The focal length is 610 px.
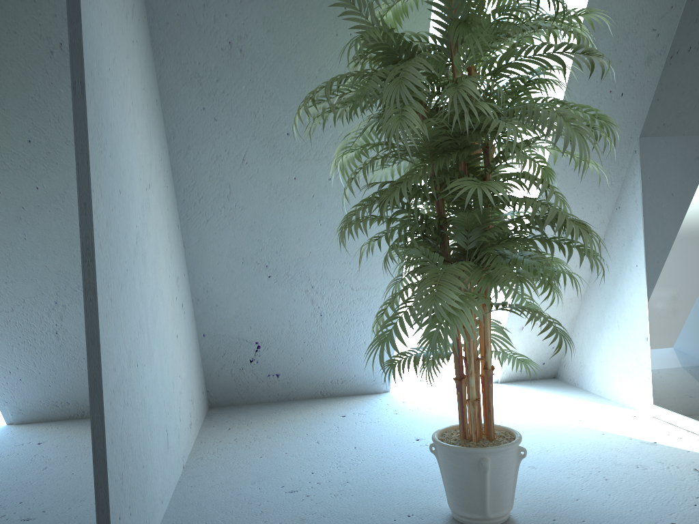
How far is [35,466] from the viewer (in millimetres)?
1062

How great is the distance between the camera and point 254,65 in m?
2.48

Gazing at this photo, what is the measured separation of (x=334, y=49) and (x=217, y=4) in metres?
0.49

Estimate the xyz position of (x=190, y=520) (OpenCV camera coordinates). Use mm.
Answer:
(-536, 871, 2036)

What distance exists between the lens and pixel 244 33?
2.40 metres

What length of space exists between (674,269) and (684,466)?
89 cm

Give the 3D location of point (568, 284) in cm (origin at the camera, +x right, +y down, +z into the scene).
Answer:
(125, 13, 347)

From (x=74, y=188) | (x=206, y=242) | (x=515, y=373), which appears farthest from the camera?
(x=515, y=373)

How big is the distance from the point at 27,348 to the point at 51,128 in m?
0.46

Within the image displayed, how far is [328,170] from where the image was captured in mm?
2821

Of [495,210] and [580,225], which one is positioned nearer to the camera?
[580,225]

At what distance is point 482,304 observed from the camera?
1.92 m

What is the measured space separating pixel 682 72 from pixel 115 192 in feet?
7.78

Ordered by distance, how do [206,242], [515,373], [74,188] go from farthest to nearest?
1. [515,373]
2. [206,242]
3. [74,188]

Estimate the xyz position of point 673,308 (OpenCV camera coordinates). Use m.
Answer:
(1.48, 0.21, 2.76)

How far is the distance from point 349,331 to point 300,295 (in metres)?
0.40

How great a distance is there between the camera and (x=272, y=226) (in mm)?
2961

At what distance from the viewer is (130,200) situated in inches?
72.8

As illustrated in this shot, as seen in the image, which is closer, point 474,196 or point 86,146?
point 86,146

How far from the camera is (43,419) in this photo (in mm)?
1111

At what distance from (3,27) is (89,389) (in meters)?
0.78

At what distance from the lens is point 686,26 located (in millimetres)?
2573

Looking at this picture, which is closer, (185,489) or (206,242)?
(185,489)
